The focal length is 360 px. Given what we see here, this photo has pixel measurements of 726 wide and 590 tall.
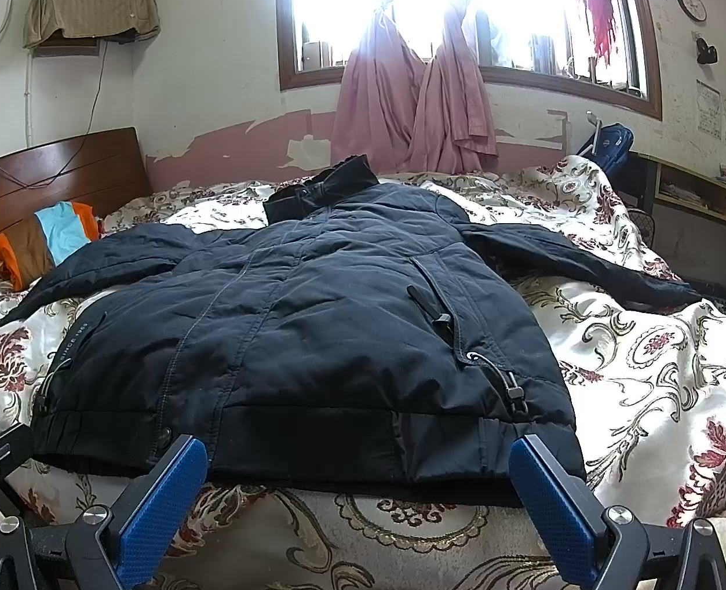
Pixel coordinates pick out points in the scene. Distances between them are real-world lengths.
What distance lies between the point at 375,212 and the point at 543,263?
27.5 cm

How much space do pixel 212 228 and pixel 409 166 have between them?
93.9 centimetres

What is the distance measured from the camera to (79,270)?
0.486 metres

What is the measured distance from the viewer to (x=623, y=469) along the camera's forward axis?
0.158 meters

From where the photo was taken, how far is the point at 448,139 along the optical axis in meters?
1.335

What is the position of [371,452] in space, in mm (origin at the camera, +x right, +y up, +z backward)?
(4, -80, -169)

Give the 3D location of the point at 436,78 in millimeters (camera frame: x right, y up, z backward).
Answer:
(299, 904, -1258)

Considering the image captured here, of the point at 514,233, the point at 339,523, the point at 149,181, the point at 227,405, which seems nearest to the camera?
the point at 339,523

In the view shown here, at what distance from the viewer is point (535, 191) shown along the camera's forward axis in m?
1.191

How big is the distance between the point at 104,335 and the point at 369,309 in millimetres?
233

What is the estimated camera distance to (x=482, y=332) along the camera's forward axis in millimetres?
263

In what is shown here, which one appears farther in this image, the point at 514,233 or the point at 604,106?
the point at 604,106

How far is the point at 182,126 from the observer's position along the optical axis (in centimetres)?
154.7

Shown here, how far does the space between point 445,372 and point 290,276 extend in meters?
0.184

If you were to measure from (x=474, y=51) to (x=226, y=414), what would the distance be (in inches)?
63.33

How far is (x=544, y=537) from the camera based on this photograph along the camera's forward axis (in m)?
0.071

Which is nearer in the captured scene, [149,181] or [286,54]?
[286,54]

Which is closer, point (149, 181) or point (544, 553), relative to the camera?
point (544, 553)

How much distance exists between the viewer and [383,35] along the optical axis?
1216 millimetres

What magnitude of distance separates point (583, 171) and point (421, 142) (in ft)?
2.147

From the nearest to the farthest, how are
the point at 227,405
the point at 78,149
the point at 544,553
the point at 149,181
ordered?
the point at 544,553, the point at 227,405, the point at 78,149, the point at 149,181

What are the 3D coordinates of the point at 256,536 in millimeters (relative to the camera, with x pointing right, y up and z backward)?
(-67, -148, -176)

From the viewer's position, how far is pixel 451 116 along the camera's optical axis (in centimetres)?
128.5
